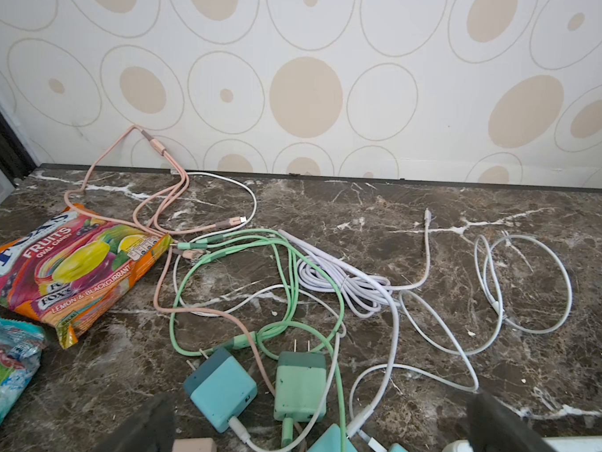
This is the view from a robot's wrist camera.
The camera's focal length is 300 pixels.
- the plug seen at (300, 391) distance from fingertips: 15 centimetres.
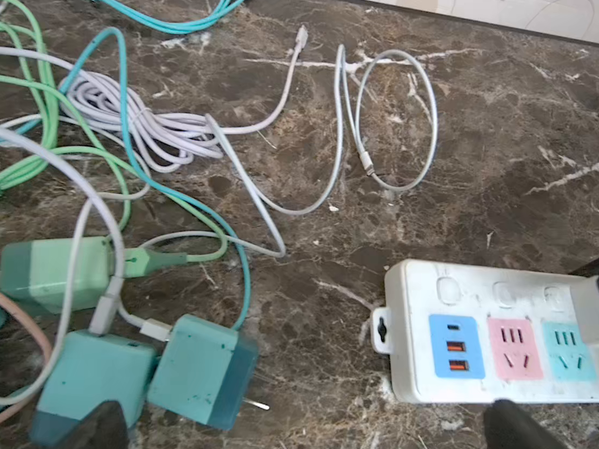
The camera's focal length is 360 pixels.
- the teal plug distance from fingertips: 10 centimetres.
